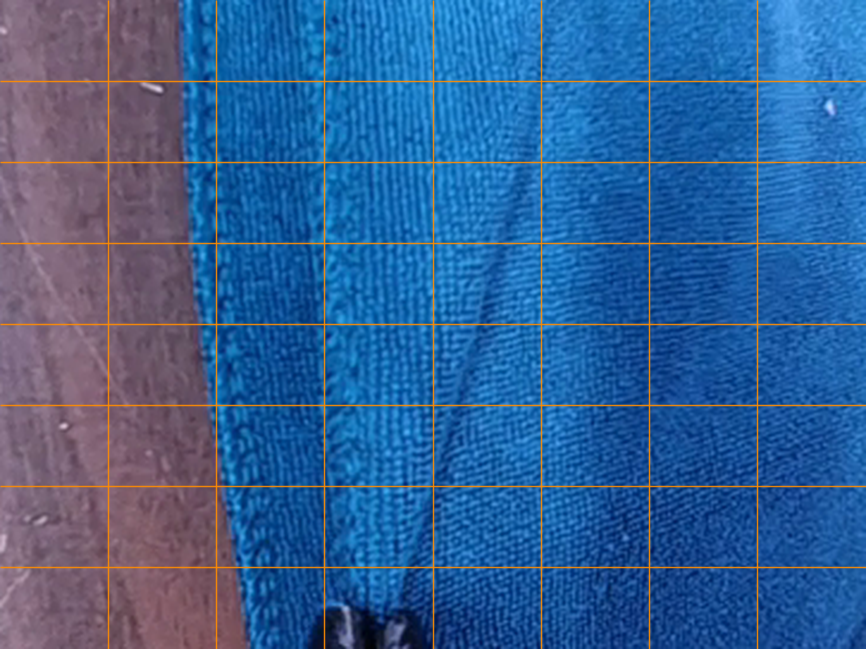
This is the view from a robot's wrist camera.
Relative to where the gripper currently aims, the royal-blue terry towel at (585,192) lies 3.4 centimetres right and 3.9 centimetres up.
